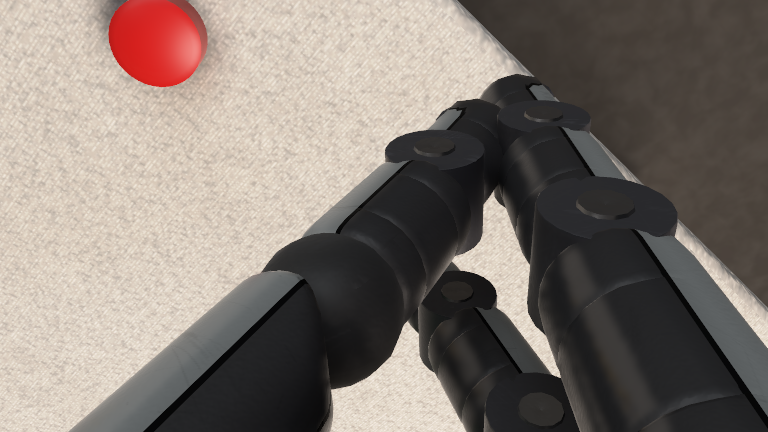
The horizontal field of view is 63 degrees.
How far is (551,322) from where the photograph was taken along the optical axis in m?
0.074

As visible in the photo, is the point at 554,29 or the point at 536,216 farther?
the point at 554,29

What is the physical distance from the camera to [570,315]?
7.0 centimetres

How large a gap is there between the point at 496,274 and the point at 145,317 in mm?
271

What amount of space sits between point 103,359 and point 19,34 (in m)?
0.258

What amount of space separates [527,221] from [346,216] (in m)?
0.027

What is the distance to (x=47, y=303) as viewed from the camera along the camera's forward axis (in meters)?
0.475

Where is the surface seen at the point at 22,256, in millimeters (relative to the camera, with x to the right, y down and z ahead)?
(-260, 29, 454)

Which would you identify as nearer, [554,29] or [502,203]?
[502,203]

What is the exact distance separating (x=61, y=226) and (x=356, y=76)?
0.768 ft

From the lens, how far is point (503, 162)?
107 millimetres

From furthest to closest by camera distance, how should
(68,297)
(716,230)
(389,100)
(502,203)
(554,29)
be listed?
1. (716,230)
2. (554,29)
3. (68,297)
4. (389,100)
5. (502,203)

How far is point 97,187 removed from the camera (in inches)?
16.88

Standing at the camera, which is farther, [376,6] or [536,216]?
[376,6]

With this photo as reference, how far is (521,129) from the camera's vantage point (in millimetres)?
106

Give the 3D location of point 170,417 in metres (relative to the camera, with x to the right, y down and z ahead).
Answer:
(-0.018, 0.017, 0.053)

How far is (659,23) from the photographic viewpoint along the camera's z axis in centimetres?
116.9

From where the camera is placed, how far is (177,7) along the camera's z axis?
35.3 cm

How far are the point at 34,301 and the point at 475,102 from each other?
1.507 feet

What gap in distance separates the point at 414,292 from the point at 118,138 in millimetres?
380

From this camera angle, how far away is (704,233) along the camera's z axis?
55.44 inches

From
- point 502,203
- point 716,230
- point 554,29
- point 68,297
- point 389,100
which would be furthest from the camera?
point 716,230

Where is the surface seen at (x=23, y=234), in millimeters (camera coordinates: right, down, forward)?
(-254, 13, 445)
